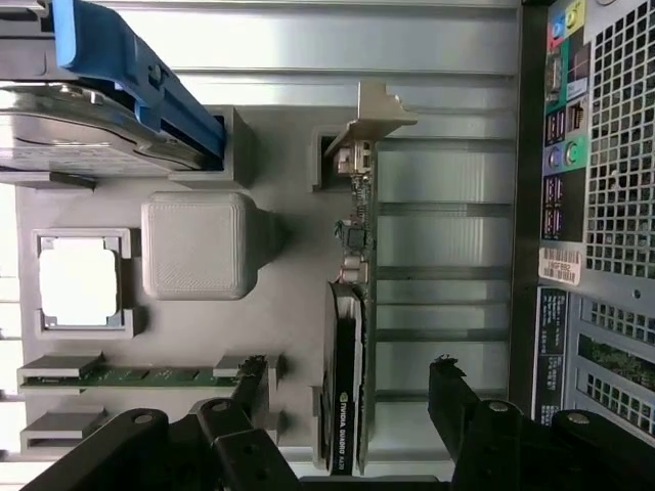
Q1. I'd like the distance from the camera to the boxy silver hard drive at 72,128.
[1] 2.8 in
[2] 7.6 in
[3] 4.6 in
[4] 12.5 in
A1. 3

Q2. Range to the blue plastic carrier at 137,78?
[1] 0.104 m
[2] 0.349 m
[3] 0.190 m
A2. 1

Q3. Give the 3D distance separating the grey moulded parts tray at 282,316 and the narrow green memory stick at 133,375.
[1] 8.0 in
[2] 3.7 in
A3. 2

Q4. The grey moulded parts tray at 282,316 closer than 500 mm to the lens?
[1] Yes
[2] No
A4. 1

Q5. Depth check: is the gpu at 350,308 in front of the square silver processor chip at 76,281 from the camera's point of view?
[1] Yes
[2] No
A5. 1

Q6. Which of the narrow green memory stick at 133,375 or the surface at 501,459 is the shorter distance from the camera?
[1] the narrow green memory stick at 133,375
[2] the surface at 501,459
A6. 2

